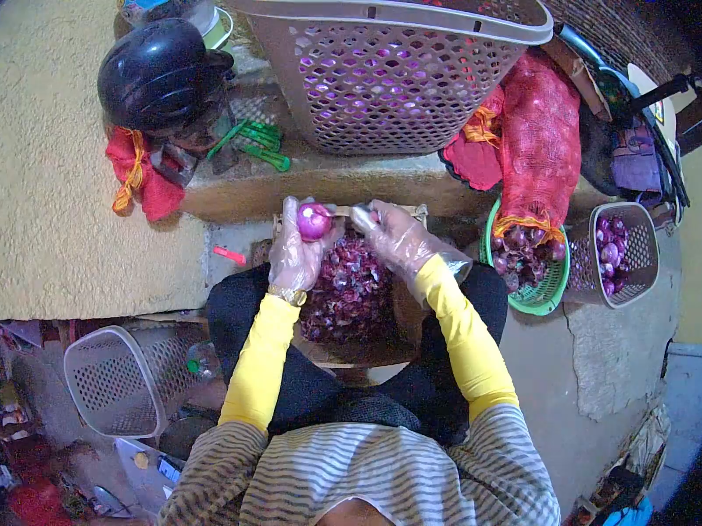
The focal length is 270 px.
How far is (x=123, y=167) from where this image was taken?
0.395m

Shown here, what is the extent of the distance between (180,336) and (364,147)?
0.714 m

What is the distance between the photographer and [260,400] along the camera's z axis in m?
0.334

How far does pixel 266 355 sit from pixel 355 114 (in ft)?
1.297

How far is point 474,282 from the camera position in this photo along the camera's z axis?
0.407 m

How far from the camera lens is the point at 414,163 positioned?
0.569 meters

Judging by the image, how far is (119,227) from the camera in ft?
1.464

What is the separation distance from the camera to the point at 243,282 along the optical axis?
64.9 centimetres

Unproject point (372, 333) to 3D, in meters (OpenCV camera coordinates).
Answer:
(0.068, 0.219, 0.826)

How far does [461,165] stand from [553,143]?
0.900ft

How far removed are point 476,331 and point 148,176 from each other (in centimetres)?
66.9

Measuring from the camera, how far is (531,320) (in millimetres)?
924

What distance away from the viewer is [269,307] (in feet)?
1.199

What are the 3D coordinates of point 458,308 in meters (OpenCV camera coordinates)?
(0.145, 0.060, 0.340)

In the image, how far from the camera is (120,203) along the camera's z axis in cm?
41.5

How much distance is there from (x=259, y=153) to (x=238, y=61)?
14.94 inches

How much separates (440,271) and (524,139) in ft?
1.512

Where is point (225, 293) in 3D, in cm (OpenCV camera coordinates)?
(-32.2, 7.8, 64.5)
